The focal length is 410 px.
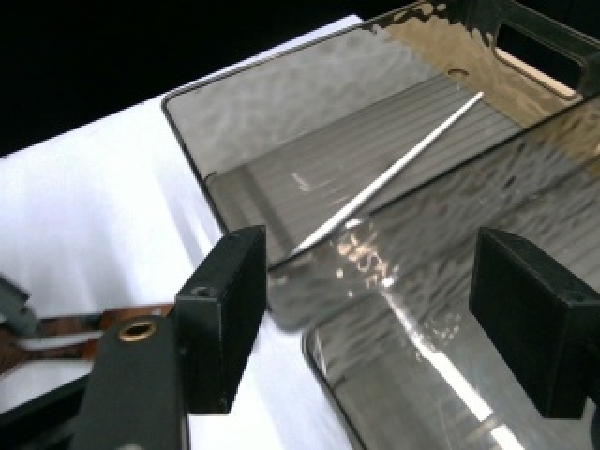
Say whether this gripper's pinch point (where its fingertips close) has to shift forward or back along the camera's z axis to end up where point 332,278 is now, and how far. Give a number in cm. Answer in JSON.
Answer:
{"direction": "forward", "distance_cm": 10.2}

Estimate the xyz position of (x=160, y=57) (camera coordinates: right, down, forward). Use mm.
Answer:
(-190, -230, 571)

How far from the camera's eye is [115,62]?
54.8cm

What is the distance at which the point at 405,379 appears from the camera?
213mm

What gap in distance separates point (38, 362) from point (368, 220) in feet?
0.718

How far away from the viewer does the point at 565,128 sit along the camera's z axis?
22.5 centimetres

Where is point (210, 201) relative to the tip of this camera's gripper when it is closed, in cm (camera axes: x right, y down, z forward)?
(-6.2, -1.8, 9.8)

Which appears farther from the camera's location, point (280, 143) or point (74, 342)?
point (280, 143)

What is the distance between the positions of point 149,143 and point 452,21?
0.280 metres

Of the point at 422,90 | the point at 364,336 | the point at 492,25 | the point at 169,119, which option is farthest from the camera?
the point at 422,90

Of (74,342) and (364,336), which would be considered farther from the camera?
(74,342)

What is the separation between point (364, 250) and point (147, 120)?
0.896ft

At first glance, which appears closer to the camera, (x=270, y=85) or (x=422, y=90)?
(x=270, y=85)

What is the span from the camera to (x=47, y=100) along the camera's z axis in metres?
0.536

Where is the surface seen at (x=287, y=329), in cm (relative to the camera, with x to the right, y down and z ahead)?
(-0.7, 6.0, 23.8)

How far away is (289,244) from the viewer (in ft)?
0.912

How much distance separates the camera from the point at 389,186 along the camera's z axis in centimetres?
29.3

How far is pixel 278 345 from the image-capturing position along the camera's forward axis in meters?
0.238

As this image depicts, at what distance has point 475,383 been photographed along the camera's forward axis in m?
0.206

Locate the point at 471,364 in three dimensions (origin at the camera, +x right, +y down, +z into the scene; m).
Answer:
(0.092, 0.075, 0.212)

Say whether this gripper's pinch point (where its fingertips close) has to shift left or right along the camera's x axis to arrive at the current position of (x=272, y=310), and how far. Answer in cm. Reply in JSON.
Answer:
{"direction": "left", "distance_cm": 3.1}

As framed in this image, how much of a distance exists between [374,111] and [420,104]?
0.134ft

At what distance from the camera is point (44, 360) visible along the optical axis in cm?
25.6

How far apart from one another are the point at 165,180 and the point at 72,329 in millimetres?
129

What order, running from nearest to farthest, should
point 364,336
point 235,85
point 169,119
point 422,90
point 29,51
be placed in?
point 364,336 → point 169,119 → point 235,85 → point 422,90 → point 29,51

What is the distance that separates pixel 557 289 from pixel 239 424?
18.9 cm

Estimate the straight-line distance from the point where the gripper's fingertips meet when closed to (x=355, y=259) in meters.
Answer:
0.099
